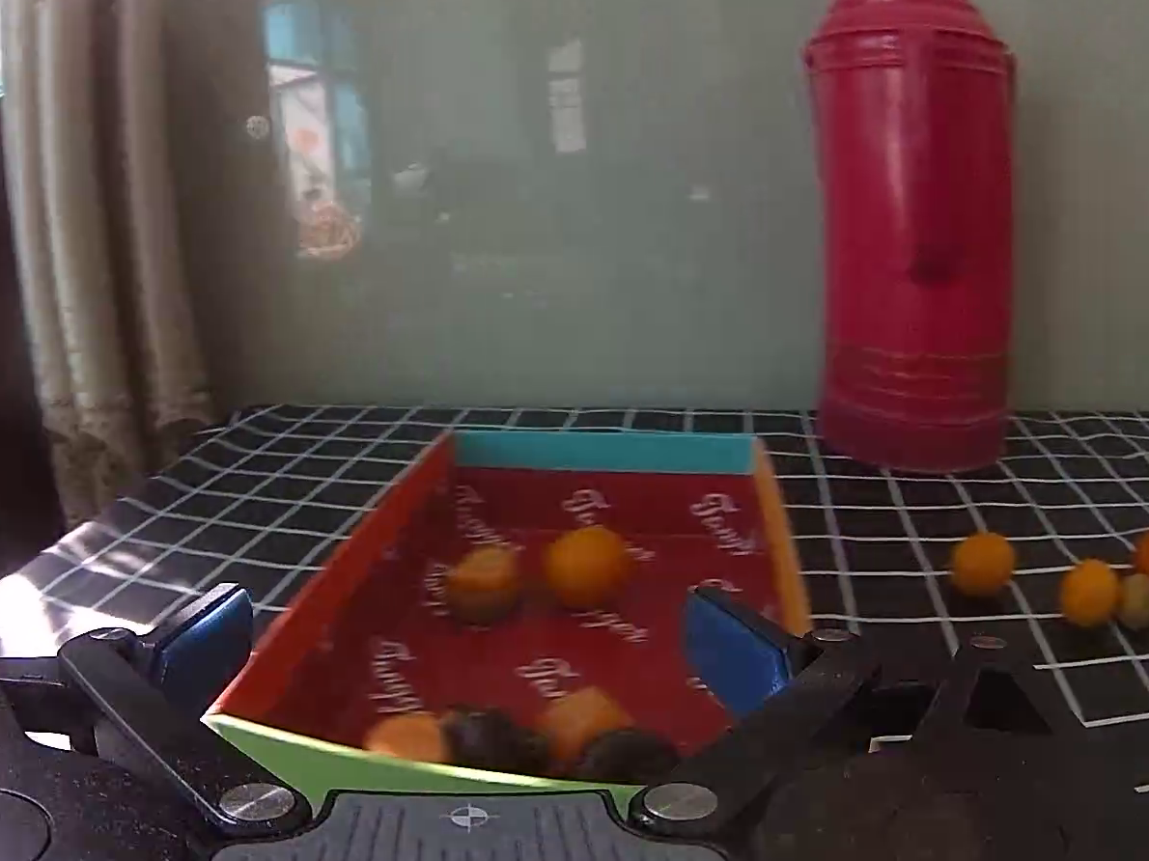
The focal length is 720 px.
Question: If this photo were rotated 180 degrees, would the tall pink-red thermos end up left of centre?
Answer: yes

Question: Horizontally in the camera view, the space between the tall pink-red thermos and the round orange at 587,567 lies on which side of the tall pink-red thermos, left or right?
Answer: left

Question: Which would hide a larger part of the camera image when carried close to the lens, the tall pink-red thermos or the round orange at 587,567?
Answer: the tall pink-red thermos

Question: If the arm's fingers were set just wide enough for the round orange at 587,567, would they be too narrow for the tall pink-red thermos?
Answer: yes

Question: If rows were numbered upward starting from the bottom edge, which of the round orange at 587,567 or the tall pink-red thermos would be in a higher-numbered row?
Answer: the tall pink-red thermos

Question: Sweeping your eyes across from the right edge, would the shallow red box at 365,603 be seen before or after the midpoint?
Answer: after

